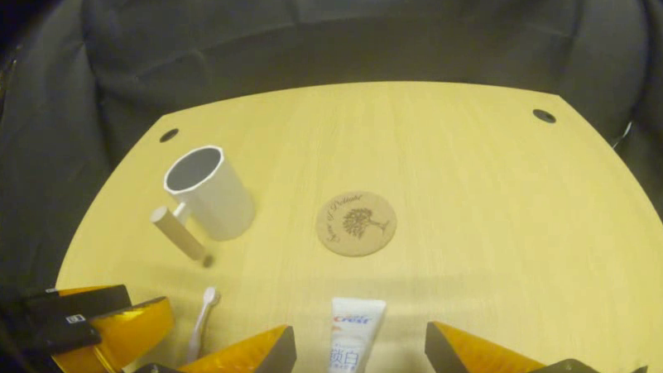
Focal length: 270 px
The distance from the camera to the toothpaste at [355, 313] is 20.7 cm.
Side to side, the width of the round cork coaster at [355, 217] is about 9.0 cm.
The distance separating the toothbrush at [212, 294] and the round cork coaster at [355, 217] is roughly 18.6 cm.
